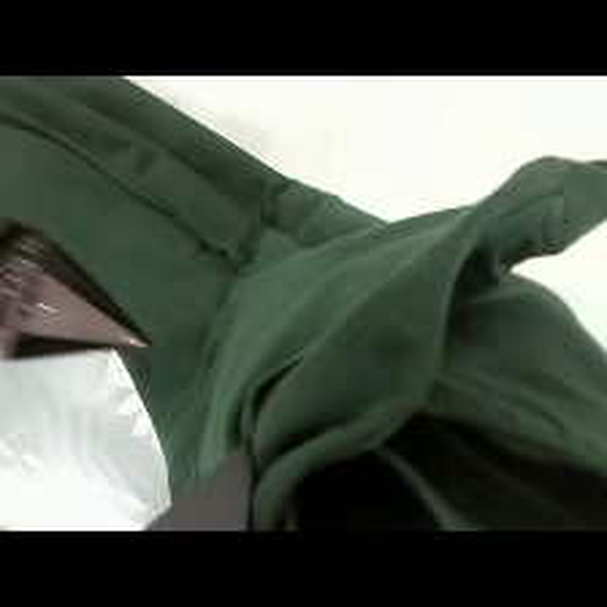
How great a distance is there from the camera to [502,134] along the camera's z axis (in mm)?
396

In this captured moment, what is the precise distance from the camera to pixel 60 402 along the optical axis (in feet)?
1.776

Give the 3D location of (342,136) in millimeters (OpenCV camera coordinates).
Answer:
(55, -140, 433)

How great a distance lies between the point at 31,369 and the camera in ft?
1.796

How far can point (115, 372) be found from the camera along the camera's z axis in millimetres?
519

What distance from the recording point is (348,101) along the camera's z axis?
0.430m

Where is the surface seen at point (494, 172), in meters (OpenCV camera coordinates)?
(0.148, -0.107, 0.399)

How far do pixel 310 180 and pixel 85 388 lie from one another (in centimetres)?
25.8

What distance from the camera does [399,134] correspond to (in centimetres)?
41.9

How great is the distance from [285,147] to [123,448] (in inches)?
10.98

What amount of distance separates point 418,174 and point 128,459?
32.4 centimetres

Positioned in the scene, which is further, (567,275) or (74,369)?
(74,369)

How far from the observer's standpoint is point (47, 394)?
54.5 cm

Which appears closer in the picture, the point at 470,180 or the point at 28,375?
the point at 470,180

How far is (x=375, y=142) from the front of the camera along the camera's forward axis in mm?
425

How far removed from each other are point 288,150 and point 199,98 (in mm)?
82

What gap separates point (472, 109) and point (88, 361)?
35.3 cm

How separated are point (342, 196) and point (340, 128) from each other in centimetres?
4.7

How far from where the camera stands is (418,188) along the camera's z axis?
1.368 ft

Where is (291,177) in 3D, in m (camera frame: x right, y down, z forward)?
(0.020, -0.116, 0.448)
